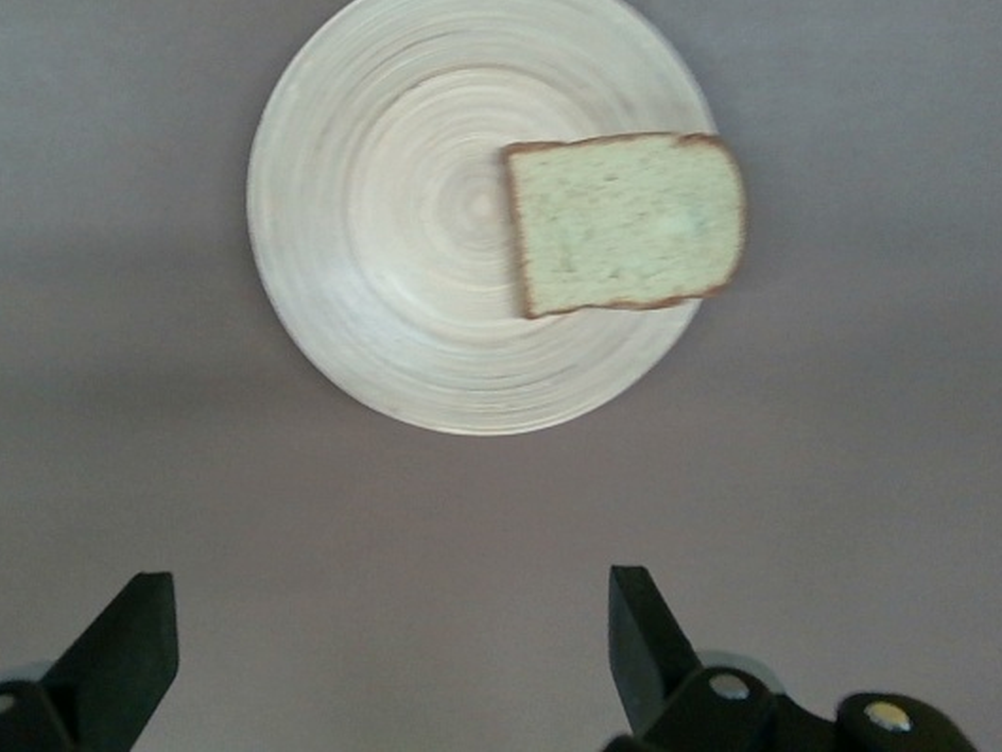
**Question:** More than 6.5 cm wide: is that true of the bread at pixel (x=632, y=222)?
**Answer:** yes

**Question:** Camera-to-bread at pixel (x=632, y=222) range?
**Answer:** roughly 46.3 cm

**Question:** What's the range from the camera to the plate at pixel (x=380, y=227)?
**Answer:** roughly 49.9 cm

